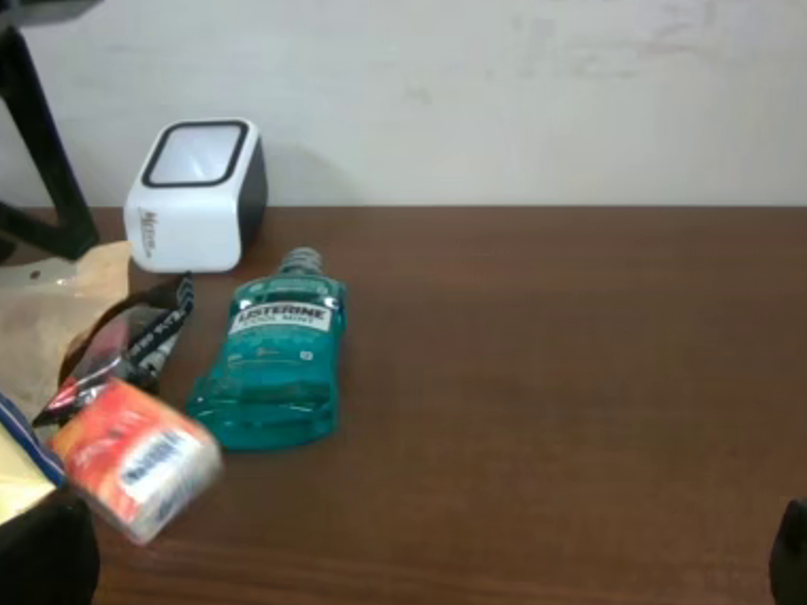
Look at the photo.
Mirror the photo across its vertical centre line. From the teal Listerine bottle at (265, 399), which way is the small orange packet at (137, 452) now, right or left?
right
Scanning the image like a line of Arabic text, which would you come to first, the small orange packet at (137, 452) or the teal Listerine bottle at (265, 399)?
the teal Listerine bottle
